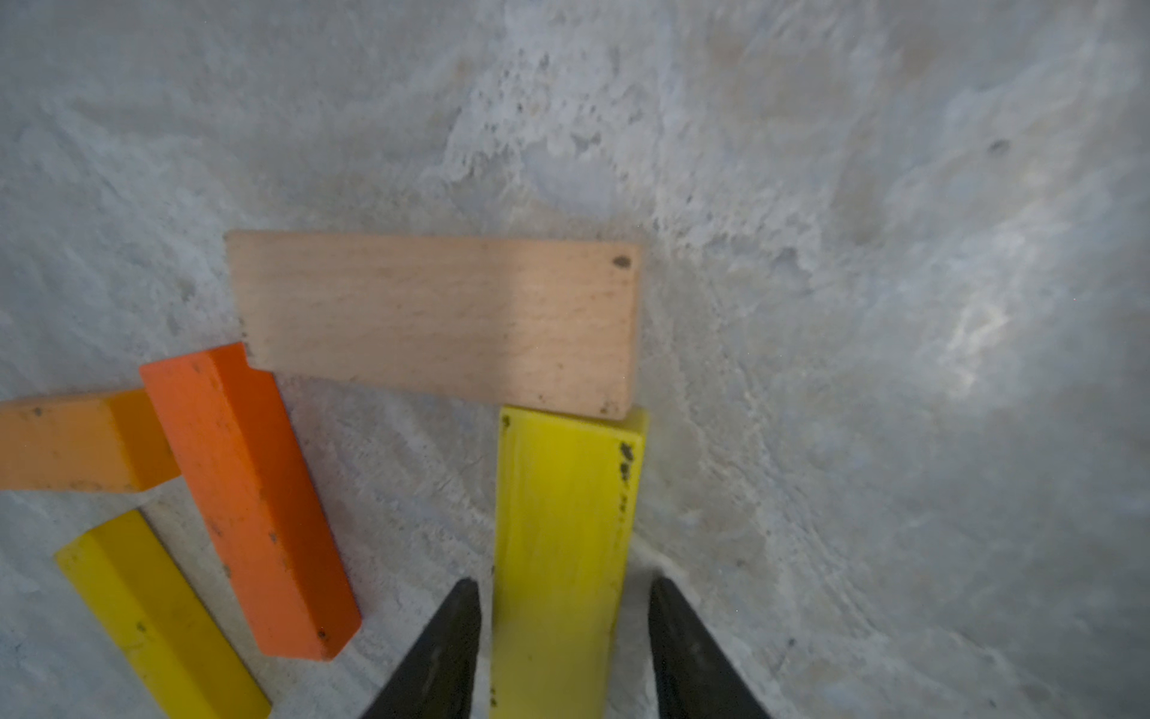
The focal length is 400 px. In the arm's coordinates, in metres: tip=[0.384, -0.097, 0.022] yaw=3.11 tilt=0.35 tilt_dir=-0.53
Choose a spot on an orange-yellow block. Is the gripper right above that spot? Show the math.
Orange-yellow block: pixel (217, 400)
Spot straight below the gripper: (568, 593)
Error right in the picture ≈ -0.088 m
Error up in the picture ≈ 0.039 m
Picture right, in the arm's axes = (cos(yaw), sin(yaw)) = (cos(3.11), sin(3.11)) = (-1.000, 0.032)
Picture up, in the arm's axes = (-sin(yaw), cos(yaw)) = (-0.032, -1.000)
Move = error right × picture right + error up × picture up = -0.088 × (-1.000, 0.032) + 0.039 × (-0.032, -1.000) = (0.087, -0.042) m
Target = tip + move = (0.384, -0.097) + (0.087, -0.042) = (0.471, -0.139) m
Distance to move = √(0.087² + (-0.042)²) = 0.097 m
Lined up (within 0.02 m)? 0.097 ≥ 0.02, so no
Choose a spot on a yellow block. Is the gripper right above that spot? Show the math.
Yellow block: pixel (117, 565)
Spot straight below the gripper: (568, 593)
Error right in the picture ≈ -0.157 m
Error up in the picture ≈ -0.025 m (measured parallel to the ground, though from here the point appears above the landing spot)
Picture right, in the arm's axes = (cos(yaw), sin(yaw)) = (cos(3.11), sin(3.11)) = (-1.000, 0.032)
Picture up, in the arm's axes = (-sin(yaw), cos(yaw)) = (-0.032, -1.000)
Move = error right × picture right + error up × picture up = -0.157 × (-1.000, 0.032) + (-0.025) × (-0.032, -1.000) = (0.158, 0.020) m
Target = tip + move = (0.384, -0.097) + (0.158, 0.020) = (0.542, -0.077) m
Distance to move = √(0.158² + 0.020²) = 0.159 m
Lined up (within 0.02 m)? 0.159 ≥ 0.02, so no
